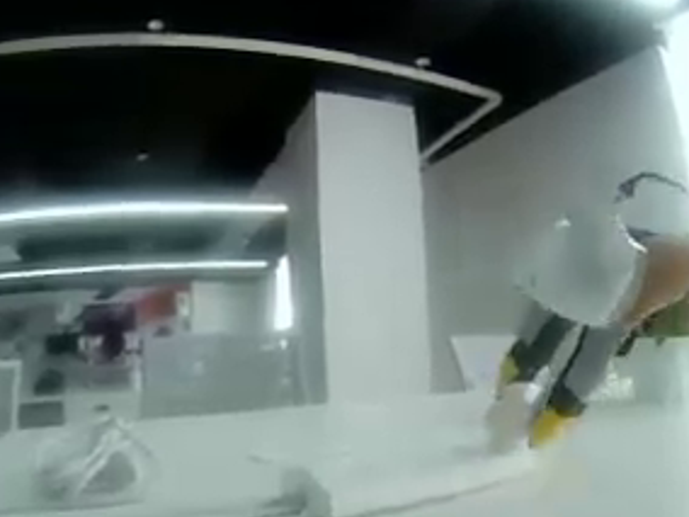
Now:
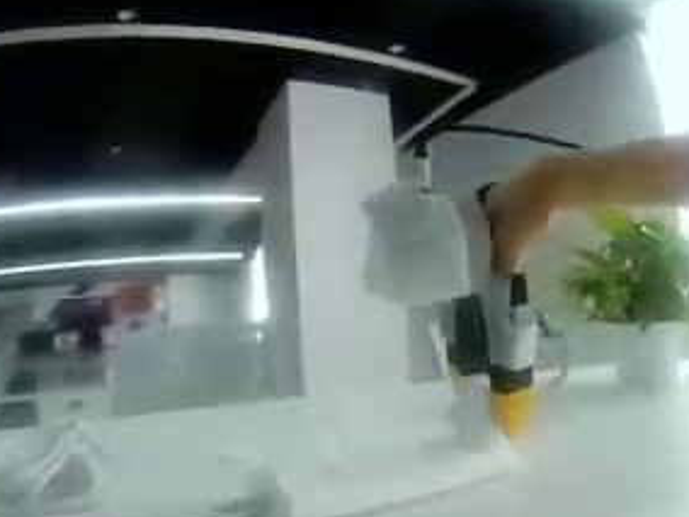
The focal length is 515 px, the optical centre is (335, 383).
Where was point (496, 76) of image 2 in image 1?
[520, 90]
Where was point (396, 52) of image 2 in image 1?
[421, 65]
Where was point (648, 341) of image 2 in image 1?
[663, 355]
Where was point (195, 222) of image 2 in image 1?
[220, 229]
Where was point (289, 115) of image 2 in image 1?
[317, 126]
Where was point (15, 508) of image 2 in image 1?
[59, 501]
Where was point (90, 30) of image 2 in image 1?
[119, 38]
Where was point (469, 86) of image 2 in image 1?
[493, 99]
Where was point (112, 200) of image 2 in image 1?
[138, 206]
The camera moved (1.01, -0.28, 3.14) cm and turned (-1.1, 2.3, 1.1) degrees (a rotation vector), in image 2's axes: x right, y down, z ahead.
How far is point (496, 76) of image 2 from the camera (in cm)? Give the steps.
Match in image 1: (520, 90)
Lens distortion: too large to triangulate
Depth by eye ≈ 268.6 cm
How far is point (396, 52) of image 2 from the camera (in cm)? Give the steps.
Match in image 1: (421, 65)
Lens distortion: too large to triangulate
Depth by eye ≈ 263.1 cm
